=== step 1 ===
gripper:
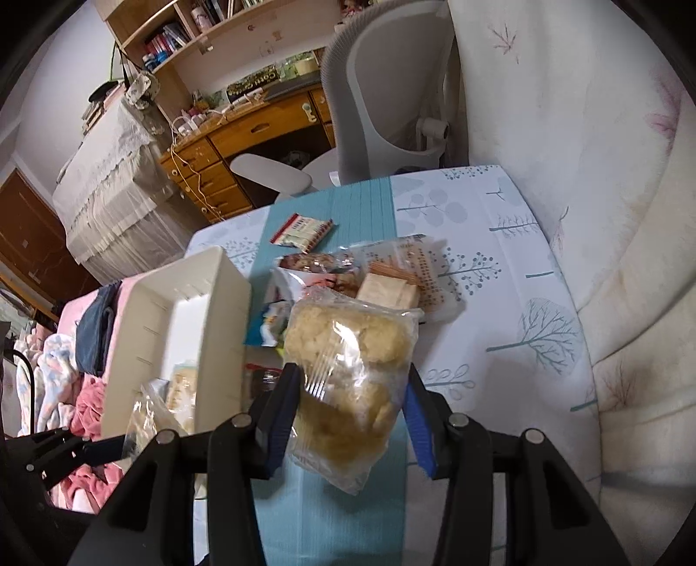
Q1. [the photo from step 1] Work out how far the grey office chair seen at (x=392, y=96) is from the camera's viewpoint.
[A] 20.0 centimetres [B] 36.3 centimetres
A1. [B] 36.3 centimetres

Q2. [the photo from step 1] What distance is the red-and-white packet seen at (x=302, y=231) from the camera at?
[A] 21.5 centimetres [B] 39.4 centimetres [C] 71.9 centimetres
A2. [B] 39.4 centimetres

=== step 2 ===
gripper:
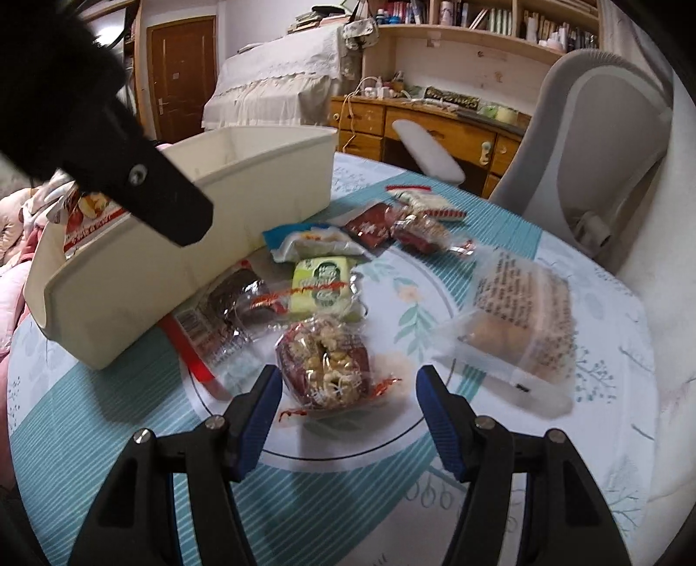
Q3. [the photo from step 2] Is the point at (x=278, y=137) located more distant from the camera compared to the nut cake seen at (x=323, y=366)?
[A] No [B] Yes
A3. [B] Yes

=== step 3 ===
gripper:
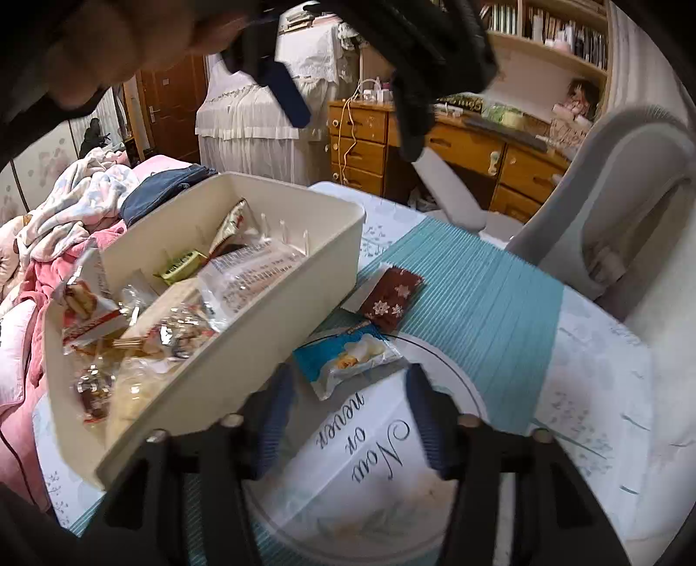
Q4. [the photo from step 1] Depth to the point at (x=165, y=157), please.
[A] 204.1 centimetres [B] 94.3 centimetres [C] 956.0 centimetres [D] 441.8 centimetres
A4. [B] 94.3 centimetres

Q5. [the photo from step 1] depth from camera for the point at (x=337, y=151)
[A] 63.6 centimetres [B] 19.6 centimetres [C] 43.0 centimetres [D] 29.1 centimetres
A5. [C] 43.0 centimetres

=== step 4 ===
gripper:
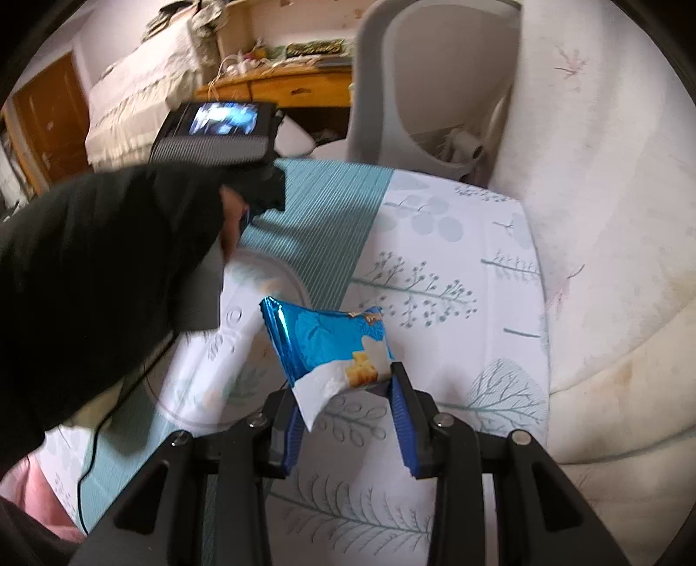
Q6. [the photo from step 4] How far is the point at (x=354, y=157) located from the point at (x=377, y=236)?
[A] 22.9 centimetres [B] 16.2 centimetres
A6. [A] 22.9 centimetres

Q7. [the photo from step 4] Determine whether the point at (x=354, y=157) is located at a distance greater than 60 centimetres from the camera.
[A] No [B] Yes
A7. [A] No

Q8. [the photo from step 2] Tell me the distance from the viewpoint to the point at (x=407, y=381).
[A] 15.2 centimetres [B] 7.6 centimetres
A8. [A] 15.2 centimetres

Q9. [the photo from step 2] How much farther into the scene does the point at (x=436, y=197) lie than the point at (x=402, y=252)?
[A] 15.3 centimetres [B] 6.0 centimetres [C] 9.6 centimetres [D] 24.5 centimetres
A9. [B] 6.0 centimetres

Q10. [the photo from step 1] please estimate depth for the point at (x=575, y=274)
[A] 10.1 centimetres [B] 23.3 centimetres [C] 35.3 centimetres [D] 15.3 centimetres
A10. [B] 23.3 centimetres

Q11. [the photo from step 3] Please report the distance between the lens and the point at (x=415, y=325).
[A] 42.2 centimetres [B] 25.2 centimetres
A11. [B] 25.2 centimetres

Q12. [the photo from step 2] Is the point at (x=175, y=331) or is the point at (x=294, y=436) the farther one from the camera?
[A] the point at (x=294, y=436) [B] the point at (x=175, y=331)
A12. [B] the point at (x=175, y=331)

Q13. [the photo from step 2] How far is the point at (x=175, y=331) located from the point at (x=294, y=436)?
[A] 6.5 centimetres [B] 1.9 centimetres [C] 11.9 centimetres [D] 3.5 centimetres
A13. [C] 11.9 centimetres

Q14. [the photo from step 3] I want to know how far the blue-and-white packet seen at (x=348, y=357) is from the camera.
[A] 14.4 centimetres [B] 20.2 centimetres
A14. [B] 20.2 centimetres

